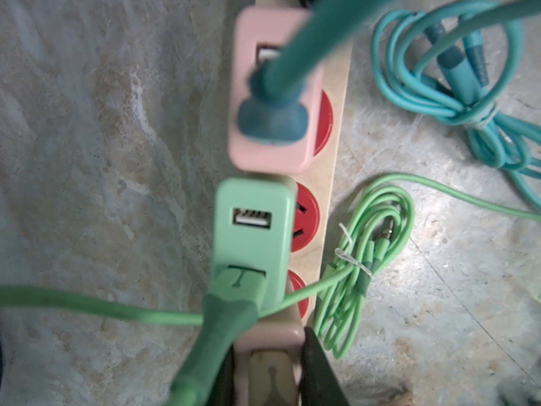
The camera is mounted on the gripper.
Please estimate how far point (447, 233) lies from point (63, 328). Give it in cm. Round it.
I get 29 cm.
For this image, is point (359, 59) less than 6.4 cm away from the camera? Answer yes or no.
No.
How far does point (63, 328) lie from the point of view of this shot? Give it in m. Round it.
That's 0.18 m.
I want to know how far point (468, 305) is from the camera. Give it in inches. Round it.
6 in, roughly.
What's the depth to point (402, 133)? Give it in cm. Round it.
Roughly 13 cm.
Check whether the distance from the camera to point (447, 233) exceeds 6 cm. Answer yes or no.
Yes.
